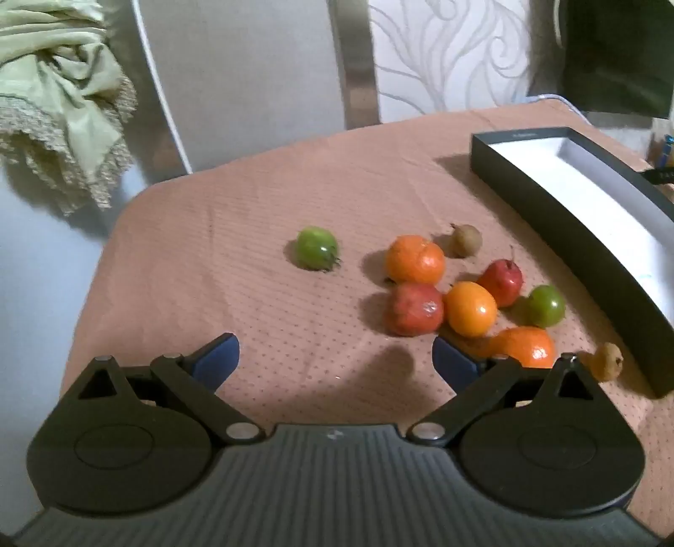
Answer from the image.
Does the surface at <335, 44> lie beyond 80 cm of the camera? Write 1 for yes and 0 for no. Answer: 0
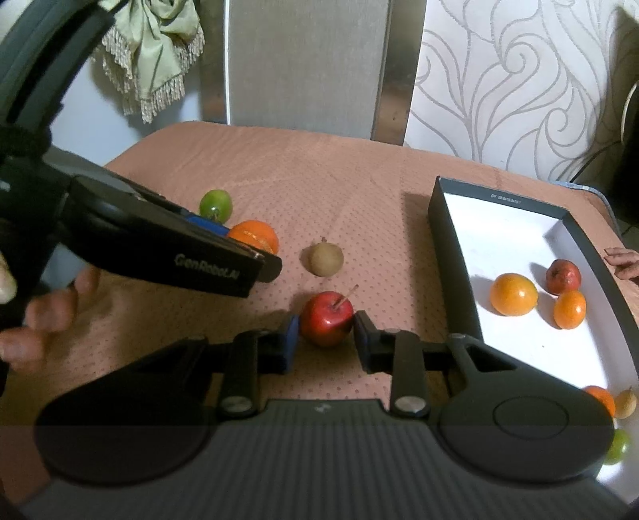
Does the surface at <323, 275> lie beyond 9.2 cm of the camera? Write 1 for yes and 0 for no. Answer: 1
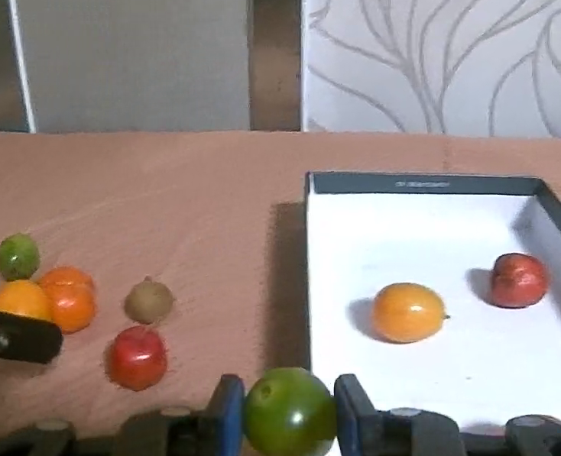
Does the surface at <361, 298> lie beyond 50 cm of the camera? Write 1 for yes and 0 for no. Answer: 0
